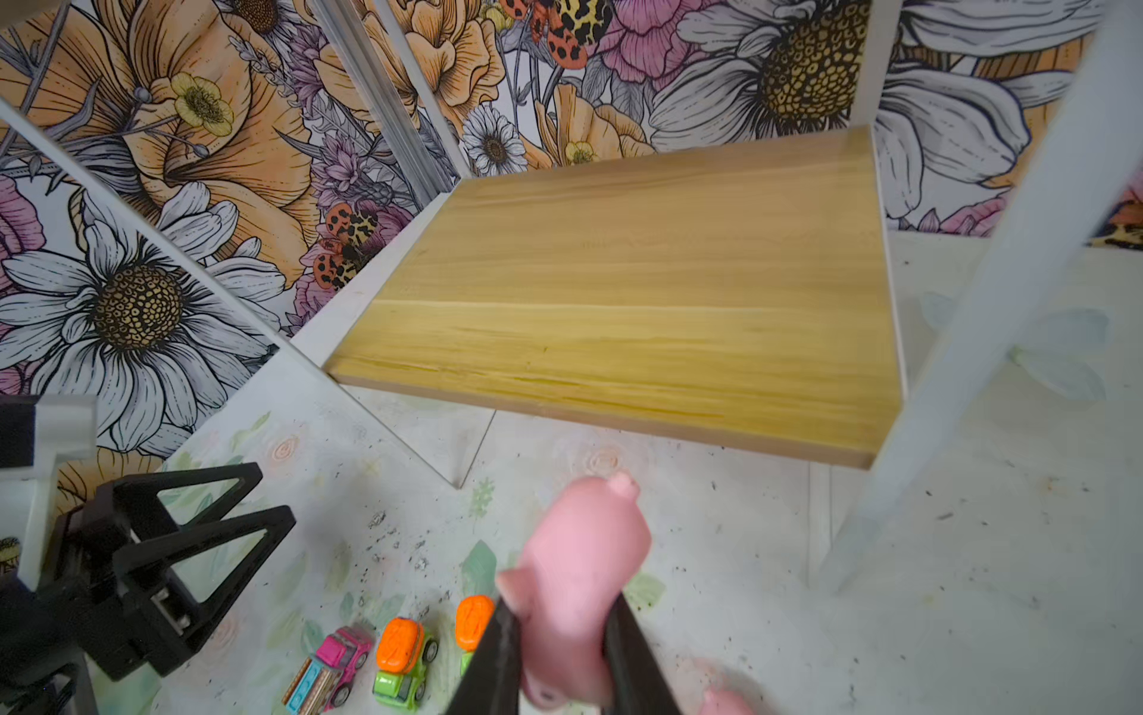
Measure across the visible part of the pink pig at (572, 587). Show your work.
Physical span ≈ 2.4 cm
Edges: (505, 570), (615, 598)
Span in pixels = √((615 - 505)² + (598 - 570)²) = 114 px
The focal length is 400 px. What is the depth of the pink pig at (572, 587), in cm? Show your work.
Distance = focal length × physical span / span in pixels = 400 × 2.4 / 114 = 8.4 cm
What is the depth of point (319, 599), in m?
0.345
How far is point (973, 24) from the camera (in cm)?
28.8
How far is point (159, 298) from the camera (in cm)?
52.6
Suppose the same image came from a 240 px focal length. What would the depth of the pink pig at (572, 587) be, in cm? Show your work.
Distance = focal length × physical span / span in pixels = 240 × 2.4 / 114 = 5.1 cm
